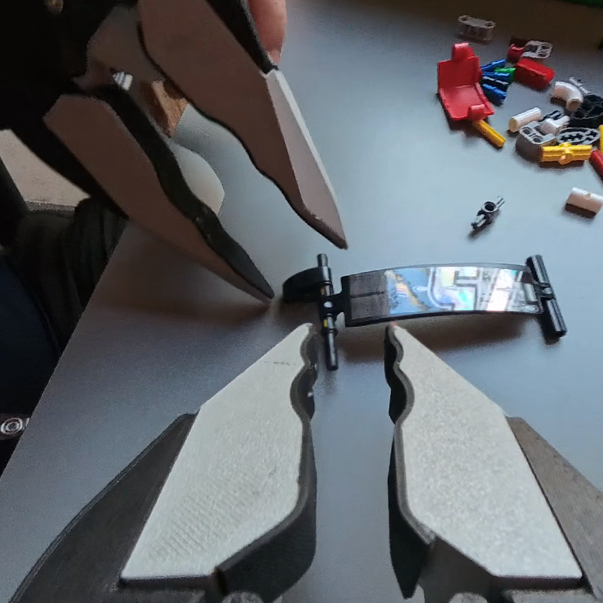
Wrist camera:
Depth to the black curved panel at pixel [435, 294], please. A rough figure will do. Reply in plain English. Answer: That's 17 cm.
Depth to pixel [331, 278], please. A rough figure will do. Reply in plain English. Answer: That's 19 cm.
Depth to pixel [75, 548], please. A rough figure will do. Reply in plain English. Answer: That's 7 cm.
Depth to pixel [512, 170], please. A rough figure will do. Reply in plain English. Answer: That's 23 cm.
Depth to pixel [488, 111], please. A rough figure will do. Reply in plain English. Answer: That's 25 cm.
